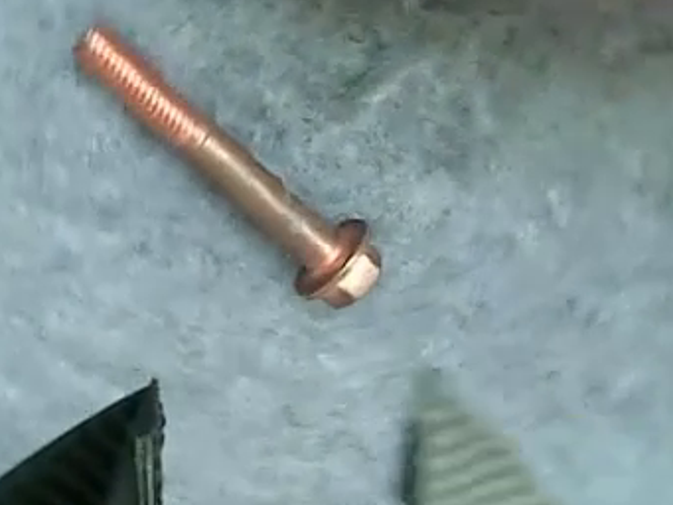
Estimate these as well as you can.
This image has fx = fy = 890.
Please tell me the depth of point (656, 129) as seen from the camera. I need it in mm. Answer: It's roughly 182 millimetres from the lens.
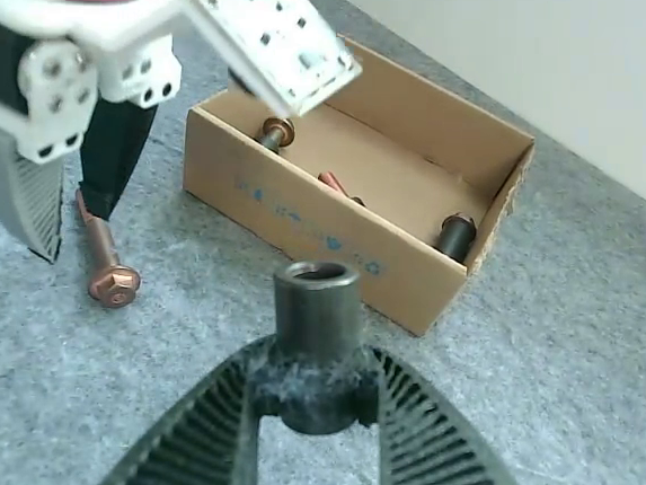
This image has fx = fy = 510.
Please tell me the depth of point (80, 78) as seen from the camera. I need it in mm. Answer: It's roughly 152 millimetres from the lens.
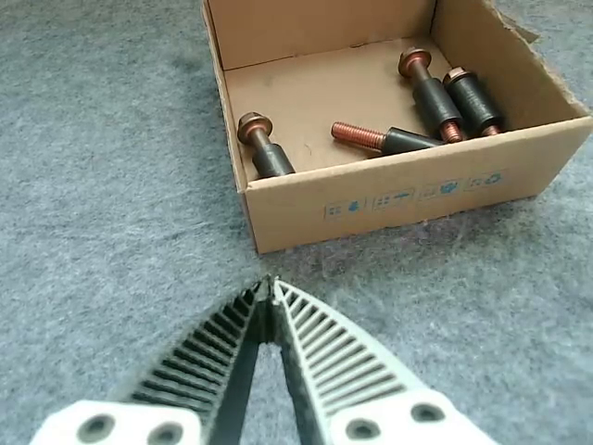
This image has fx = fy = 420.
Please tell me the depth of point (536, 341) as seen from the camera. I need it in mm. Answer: It's roughly 179 millimetres from the lens.
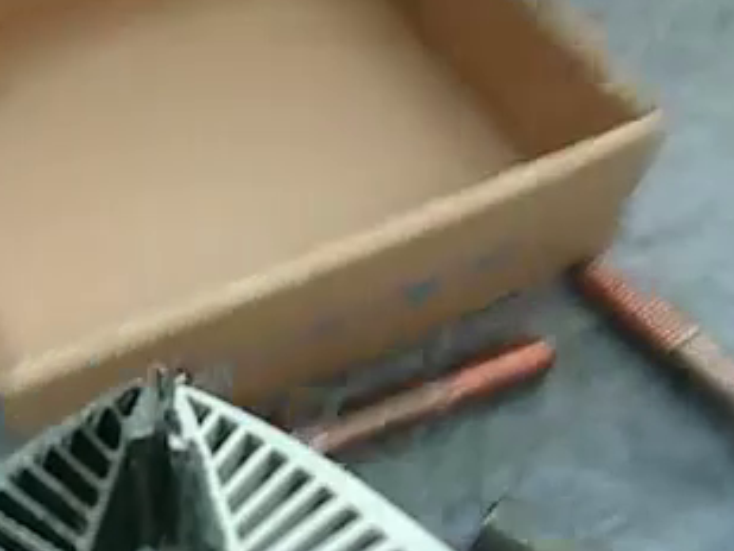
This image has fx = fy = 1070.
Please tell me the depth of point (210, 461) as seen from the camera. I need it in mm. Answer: It's roughly 113 millimetres from the lens.
